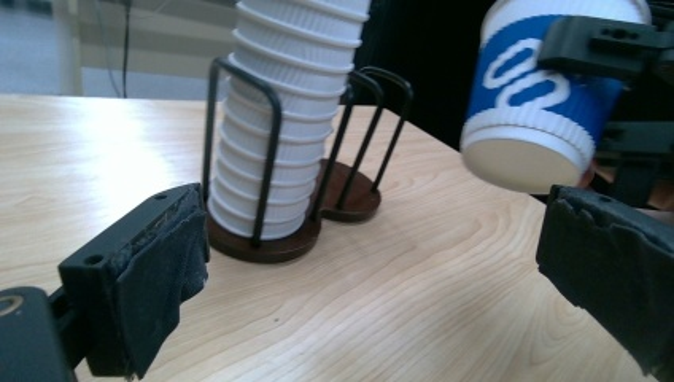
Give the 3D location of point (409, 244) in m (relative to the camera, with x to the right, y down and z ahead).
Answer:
(0.071, 0.052, 0.333)

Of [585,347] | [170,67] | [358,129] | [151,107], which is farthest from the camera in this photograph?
[170,67]

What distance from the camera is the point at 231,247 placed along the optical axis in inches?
9.59

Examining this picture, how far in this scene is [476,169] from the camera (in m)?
0.182

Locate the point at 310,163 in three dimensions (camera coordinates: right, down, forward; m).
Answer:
(-0.017, -0.019, 0.238)

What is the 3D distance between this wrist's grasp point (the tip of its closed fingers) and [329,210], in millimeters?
210

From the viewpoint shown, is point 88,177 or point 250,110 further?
point 88,177

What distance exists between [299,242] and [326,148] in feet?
0.718

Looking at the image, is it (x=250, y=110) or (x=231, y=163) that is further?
(x=231, y=163)

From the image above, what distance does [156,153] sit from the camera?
334mm

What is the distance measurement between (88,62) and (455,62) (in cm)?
133.3

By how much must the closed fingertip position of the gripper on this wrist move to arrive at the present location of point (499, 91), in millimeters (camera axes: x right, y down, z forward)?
(70, -55, 55)

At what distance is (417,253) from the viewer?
323mm

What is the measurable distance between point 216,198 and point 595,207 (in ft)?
0.746

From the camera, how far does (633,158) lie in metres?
0.193

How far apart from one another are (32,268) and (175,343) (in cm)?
9.6

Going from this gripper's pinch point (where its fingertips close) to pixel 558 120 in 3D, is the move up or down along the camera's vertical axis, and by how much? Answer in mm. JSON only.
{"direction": "up", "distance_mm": 38}

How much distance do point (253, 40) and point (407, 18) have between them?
1374 millimetres

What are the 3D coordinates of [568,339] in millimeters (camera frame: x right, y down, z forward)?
(195, 125, 285)

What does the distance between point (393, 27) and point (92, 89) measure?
1238 millimetres

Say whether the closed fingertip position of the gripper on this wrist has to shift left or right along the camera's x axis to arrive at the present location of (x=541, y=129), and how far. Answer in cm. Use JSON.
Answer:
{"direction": "right", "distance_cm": 8.1}

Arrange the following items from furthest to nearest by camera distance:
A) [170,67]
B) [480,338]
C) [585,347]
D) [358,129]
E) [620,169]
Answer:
[170,67] > [358,129] > [585,347] > [480,338] > [620,169]

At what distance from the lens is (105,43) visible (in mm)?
1226

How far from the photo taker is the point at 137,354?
63 mm

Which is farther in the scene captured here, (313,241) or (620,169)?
(313,241)

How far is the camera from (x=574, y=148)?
0.152 metres

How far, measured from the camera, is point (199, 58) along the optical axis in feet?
4.741
